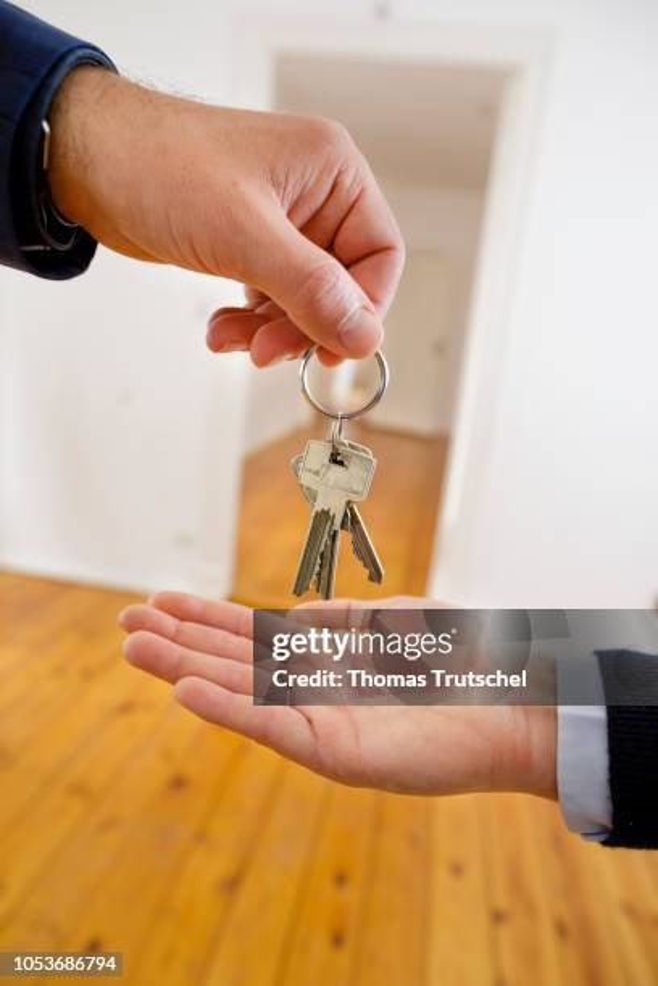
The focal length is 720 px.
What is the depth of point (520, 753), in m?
0.326
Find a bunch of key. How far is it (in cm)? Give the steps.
Position in the image: (334, 511)
Endpoints: (329, 598), (337, 437)
Apparent size = sqrt((337 - 329)^2 + (598 - 437)^2) = 161 px
Real size ≈ 5.8 cm
Distance from the camera = focal length * real size / apparent size = 720 * 5.8 / 161 = 25.9 cm
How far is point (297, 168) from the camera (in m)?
0.269
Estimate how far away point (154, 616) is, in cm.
34.0
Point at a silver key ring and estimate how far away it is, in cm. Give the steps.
Position in the image: (344, 413)
Endpoints: (302, 389), (384, 390)
Apparent size = sqrt((384 - 302)^2 + (390 - 389)^2) = 82 px
Real size ≈ 2.9 cm
Distance from the camera = focal length * real size / apparent size = 720 * 2.9 / 82 = 25.5 cm
